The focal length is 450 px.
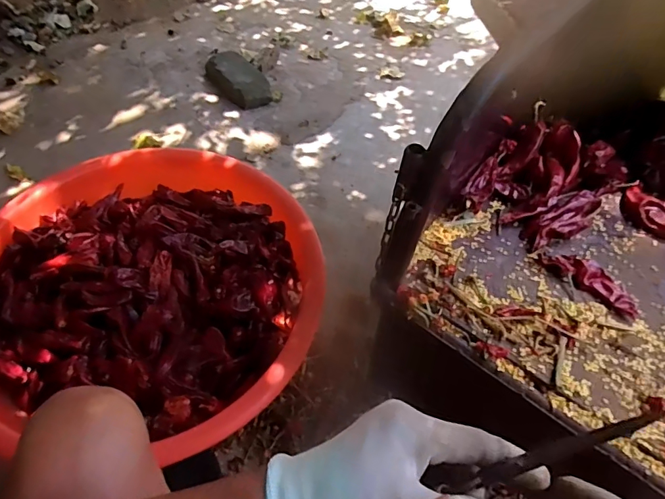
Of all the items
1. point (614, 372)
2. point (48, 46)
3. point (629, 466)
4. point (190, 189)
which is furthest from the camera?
point (48, 46)

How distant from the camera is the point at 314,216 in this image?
3.637 feet

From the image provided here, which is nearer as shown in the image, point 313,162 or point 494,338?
point 494,338

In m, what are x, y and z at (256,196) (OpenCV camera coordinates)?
(-0.148, -0.101, 0.856)

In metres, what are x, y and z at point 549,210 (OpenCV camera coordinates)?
(0.253, -0.046, 0.560)

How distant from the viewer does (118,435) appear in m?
0.33

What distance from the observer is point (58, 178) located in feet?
2.65

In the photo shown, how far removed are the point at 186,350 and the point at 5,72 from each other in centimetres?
115.3

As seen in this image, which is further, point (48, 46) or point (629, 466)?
point (48, 46)

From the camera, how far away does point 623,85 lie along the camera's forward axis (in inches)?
24.56

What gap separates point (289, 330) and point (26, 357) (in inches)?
15.39

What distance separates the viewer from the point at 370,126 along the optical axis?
132.5 cm

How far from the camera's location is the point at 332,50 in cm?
155.4

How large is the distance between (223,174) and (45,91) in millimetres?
768

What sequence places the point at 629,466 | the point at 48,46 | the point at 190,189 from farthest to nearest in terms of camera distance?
the point at 48,46 → the point at 190,189 → the point at 629,466

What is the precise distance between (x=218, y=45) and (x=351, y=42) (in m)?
0.47

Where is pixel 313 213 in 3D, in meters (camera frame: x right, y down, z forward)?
(-0.050, -0.088, 1.108)

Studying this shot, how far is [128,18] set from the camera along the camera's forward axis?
149.5 centimetres

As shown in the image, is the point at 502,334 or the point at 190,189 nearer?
the point at 502,334

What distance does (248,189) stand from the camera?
85.6 centimetres

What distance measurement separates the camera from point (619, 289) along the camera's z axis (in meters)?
0.52

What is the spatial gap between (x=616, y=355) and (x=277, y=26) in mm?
1530

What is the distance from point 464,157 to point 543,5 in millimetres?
194
